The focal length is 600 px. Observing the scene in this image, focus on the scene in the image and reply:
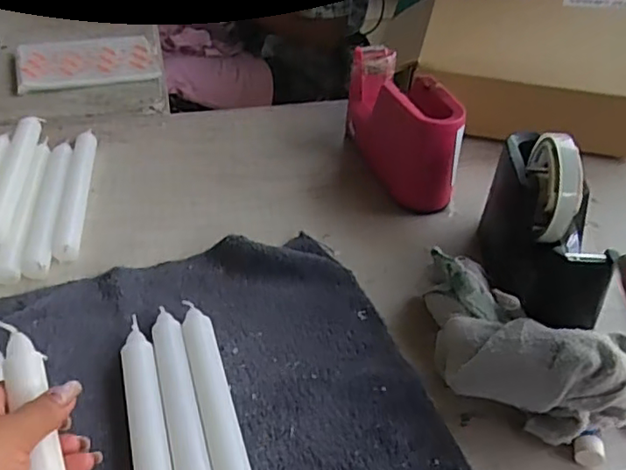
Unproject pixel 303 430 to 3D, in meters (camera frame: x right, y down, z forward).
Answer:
(-0.006, 0.130, 0.396)

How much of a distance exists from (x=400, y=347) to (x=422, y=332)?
2.3 centimetres

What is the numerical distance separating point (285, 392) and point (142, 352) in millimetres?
107

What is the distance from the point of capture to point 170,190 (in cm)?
61.3

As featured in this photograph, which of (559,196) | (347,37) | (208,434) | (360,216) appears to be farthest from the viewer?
(347,37)

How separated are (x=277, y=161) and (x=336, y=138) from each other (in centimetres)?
8.9

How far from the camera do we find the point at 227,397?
0.399 metres

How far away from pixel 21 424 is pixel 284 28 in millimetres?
1041

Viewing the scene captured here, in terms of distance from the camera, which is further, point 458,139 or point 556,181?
point 458,139

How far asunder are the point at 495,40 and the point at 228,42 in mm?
692

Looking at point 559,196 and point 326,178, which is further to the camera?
point 326,178

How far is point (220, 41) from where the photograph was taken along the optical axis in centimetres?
124.9

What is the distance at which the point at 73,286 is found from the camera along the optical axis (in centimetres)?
49.3

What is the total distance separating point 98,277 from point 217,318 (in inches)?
4.45

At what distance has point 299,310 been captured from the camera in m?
0.484

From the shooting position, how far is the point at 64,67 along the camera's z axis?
0.796 metres

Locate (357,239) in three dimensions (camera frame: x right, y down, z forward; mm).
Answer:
(43, 5, 572)

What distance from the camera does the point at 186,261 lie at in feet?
1.721

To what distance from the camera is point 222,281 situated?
50.8 centimetres

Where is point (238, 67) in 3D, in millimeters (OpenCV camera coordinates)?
(-151, -339, 1202)

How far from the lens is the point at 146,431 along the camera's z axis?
1.234 ft

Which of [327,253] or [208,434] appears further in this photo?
[327,253]

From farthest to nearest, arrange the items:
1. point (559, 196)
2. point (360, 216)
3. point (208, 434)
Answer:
point (360, 216), point (559, 196), point (208, 434)
